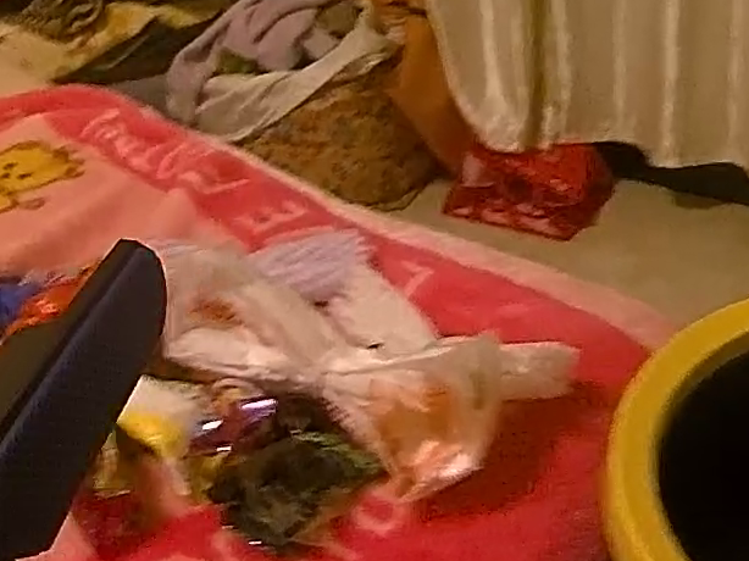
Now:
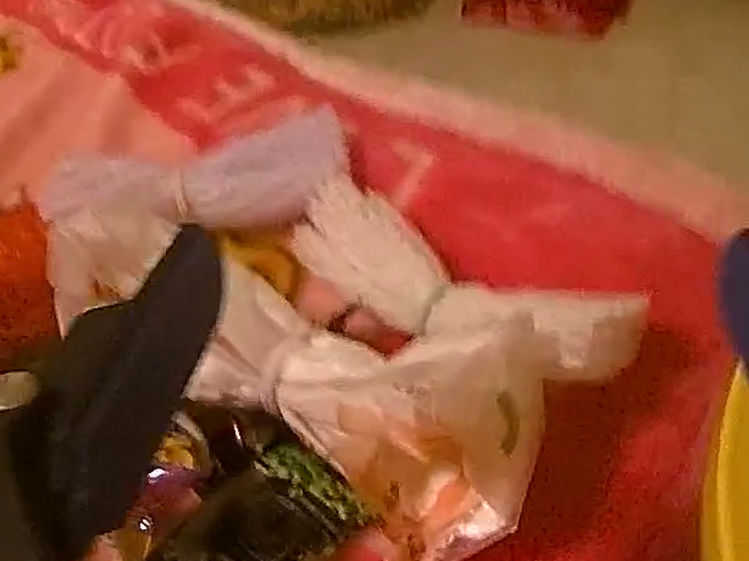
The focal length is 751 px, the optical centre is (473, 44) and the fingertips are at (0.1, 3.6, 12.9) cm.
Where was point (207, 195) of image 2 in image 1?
[263, 276]
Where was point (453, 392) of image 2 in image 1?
[447, 364]
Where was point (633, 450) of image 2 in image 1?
[561, 451]
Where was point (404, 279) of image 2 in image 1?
[409, 332]
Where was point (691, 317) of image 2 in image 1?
[606, 381]
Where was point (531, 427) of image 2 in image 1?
[492, 413]
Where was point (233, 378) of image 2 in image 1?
[294, 368]
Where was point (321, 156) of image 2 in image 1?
[350, 260]
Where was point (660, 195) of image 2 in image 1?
[590, 306]
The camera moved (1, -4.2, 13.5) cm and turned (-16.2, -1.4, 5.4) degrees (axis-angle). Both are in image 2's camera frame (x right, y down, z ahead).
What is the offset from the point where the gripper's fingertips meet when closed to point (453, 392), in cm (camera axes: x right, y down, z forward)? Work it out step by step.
Same point in image 1: (447, 364)
Lens distortion: large, but it mostly cancels out here
Corrected for the turn = (447, 364) rotated by (16.2, 1.4, -5.4) degrees = (485, 135)
Shift in y = 135 − 392 = -257 px
Pixels from centre = 135 − 44 = 91 px
Depth = (focal length × move down − pixels from centre × move ahead) ÷ shift = (751 × (-4.2) − 91 × 13.5) ÷ (-257) = (-3154.2 − 1228.5) ÷ (-257) = -4382.7 ÷ (-257) = 17.1 cm
Right of the camera ≈ -0.5 cm
Down from the camera ≈ 8.6 cm
From the fingertips = (right, down, depth) − fingertips = (-0.5, 8.6, 17.1) − (0.1, 3.6, 12.9) = (-0.6, 5.0, 4.2) cm
If I closed now, would that point be between the fingertips? no
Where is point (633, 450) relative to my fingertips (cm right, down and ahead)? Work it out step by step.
Same point in image 1: (561, 451)
Lens distortion: large, but it mostly cancels out here
Corrected for the turn = (561, 451) rotated by (16.2, 1.4, -5.4) degrees = (595, 199)
Shift in y = 199 − 450 = -251 px
Pixels from centre = 199 − 44 = 155 px
Depth = (focal length × move down − pixels from centre × move ahead) ÷ shift = (751 × (-4.2) − 155 × 13.5) ÷ (-251) = (-3154.2 − 2092.5) ÷ (-251) = -5246.7 ÷ (-251) = 20.9 cm
Right of the camera ≈ 5.1 cm
Down from the camera ≈ 12.9 cm
From the fingertips = (right, down, depth) − fingertips = (5.1, 12.9, 20.9) − (0.1, 3.6, 12.9) = (5.0, 9.3, 8.0) cm
If I closed now, would that point be between the fingertips? no
